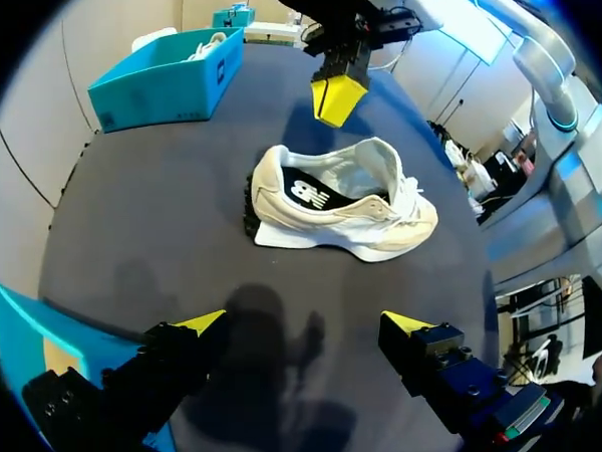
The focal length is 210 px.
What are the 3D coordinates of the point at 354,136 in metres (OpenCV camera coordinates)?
(0.116, -0.198, 0.426)

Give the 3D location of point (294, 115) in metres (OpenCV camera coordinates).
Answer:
(-0.015, -0.243, 0.420)

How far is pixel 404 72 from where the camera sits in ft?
5.096

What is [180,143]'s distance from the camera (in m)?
0.328

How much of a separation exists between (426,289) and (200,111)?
1.731 feet

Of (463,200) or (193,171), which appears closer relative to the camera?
(193,171)

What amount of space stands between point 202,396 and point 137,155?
0.410m

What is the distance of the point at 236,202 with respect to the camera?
0.971ft

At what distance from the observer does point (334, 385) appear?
20.8 centimetres

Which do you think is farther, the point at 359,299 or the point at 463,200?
the point at 463,200

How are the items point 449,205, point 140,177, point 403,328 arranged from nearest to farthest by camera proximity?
1. point 403,328
2. point 140,177
3. point 449,205

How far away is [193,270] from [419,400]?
15.19 inches

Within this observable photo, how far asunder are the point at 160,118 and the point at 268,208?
0.354 metres

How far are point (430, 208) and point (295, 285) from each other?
0.757ft

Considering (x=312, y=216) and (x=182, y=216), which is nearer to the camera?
(x=312, y=216)

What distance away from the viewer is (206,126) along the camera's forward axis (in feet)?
1.177

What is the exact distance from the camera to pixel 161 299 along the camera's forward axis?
0.214 m

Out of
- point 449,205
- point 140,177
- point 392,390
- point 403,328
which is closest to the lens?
point 403,328

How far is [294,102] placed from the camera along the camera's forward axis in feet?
1.457

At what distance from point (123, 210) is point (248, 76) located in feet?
1.564

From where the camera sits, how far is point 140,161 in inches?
11.65

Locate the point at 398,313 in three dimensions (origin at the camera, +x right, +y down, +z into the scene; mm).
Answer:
(142, 126, 266)

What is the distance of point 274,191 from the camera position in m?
0.202
